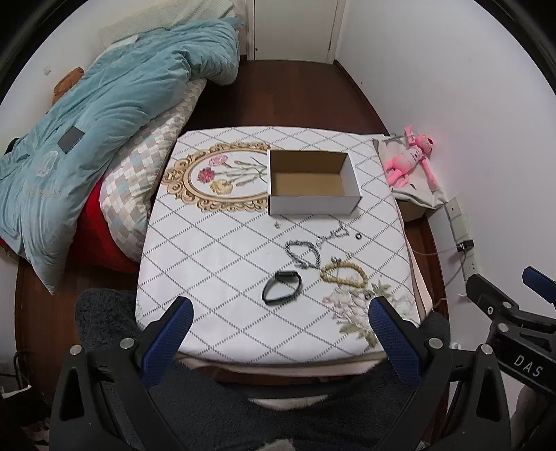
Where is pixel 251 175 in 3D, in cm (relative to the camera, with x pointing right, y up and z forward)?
(-6.4, 13.9, 46.8)

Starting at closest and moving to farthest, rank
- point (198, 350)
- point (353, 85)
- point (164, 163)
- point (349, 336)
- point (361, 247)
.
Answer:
point (198, 350) < point (349, 336) < point (361, 247) < point (164, 163) < point (353, 85)

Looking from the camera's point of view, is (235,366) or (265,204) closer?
(235,366)

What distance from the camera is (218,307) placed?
13.79 inches

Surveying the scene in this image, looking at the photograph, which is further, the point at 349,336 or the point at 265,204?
the point at 265,204

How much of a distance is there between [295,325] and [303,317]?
21mm

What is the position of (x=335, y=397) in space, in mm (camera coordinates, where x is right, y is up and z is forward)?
(99, -286, 291)

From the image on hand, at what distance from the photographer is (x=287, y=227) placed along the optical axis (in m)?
0.421

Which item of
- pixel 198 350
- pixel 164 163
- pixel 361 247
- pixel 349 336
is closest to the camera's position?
pixel 198 350

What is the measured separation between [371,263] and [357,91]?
5.456 feet

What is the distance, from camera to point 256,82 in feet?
4.638

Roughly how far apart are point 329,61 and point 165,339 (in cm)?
257.6

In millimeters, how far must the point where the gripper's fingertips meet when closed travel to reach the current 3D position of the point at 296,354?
258

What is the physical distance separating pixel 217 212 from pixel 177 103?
488 millimetres

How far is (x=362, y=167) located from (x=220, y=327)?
485 millimetres

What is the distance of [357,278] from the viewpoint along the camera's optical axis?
384mm

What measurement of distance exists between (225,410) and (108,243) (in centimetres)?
49.5

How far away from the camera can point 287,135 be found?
1.741ft

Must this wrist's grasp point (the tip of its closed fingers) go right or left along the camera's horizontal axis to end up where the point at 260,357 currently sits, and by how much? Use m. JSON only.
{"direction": "left", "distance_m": 0.032}

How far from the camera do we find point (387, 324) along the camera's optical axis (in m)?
0.089

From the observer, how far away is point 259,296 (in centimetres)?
36.4

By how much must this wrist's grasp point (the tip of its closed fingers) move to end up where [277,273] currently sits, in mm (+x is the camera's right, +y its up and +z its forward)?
(-4, -32, 250)

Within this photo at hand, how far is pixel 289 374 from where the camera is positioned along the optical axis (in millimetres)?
330

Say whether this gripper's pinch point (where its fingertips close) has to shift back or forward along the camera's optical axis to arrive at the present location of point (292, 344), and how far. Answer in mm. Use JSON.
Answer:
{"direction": "forward", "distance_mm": 201}

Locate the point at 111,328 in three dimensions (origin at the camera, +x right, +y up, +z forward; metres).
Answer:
(-0.285, -0.156, 0.252)

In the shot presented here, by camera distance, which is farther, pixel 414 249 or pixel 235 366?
pixel 414 249

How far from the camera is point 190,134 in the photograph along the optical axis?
0.525 m
